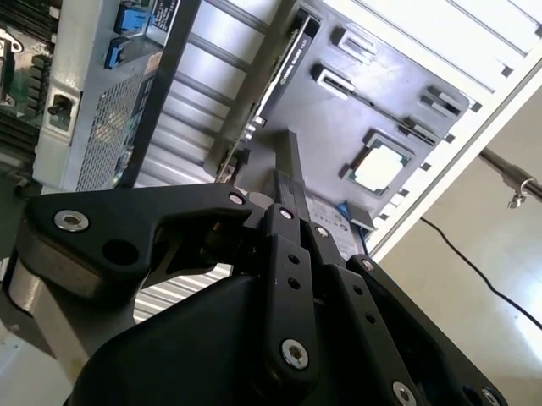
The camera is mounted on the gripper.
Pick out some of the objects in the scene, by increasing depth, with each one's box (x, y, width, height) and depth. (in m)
gray metal plate: [236, 5, 232, 210], 0.358 m
metal pole: [479, 148, 63, 61], 0.491 m

